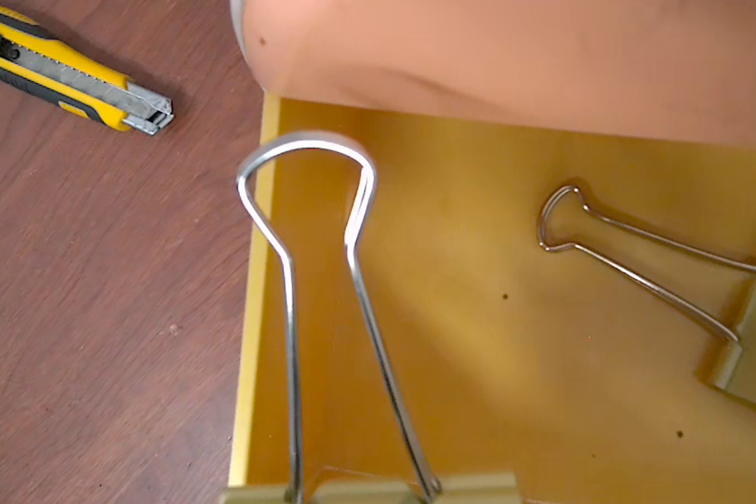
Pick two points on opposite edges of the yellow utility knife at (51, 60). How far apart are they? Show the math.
True size: about 3.1 cm
Endpoints: (34, 95), (61, 41)
Size in pixels = sqrt((61 - 34)^2 + (95 - 41)^2) = 60 px
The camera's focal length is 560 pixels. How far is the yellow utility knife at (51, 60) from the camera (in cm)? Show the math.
Distance from the camera = focal length * true size / size in pixels = 560 * 3.1 / 60 = 28.9 cm
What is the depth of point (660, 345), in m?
0.174
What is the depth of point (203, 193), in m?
0.300
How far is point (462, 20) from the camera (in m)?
0.075
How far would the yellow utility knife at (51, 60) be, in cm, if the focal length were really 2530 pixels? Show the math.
Distance from the camera = focal length * true size / size in pixels = 2530 * 3.1 / 60 = 130.7 cm
